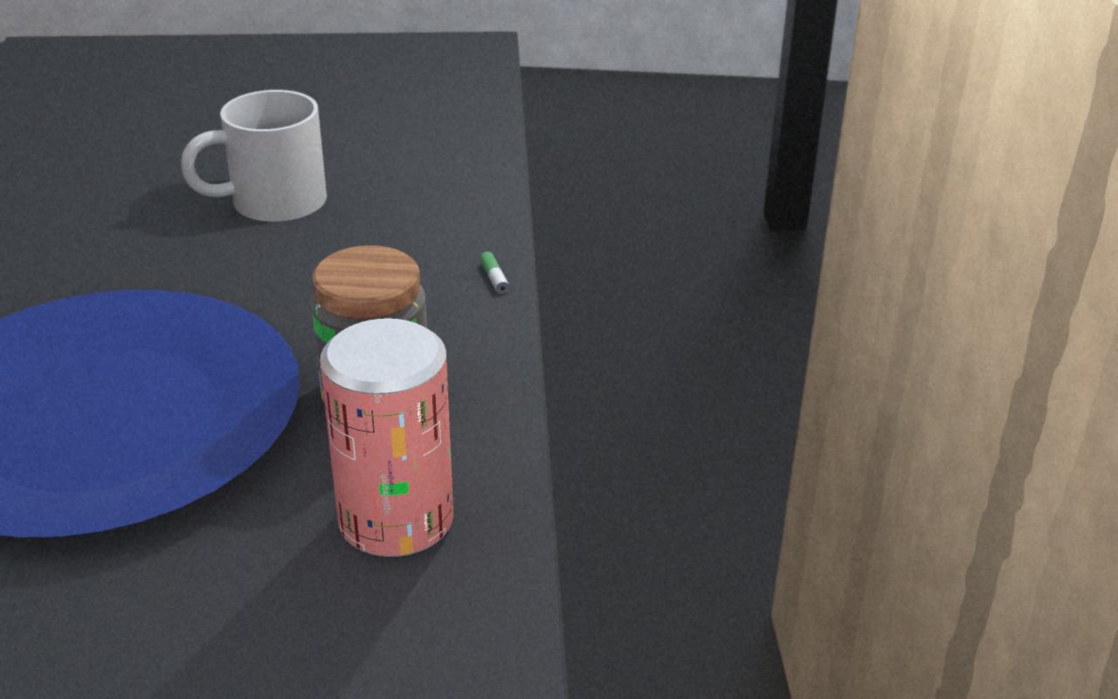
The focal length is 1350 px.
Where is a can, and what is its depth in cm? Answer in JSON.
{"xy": [389, 435], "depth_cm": 70.0}
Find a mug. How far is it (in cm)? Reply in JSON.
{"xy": [266, 157], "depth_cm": 102.8}
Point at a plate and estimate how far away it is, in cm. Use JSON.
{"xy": [132, 406], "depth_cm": 85.8}
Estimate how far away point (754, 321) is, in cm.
253.7
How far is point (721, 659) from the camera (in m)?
1.853
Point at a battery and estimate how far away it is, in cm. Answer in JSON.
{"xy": [494, 273], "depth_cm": 98.2}
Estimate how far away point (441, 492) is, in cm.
74.4
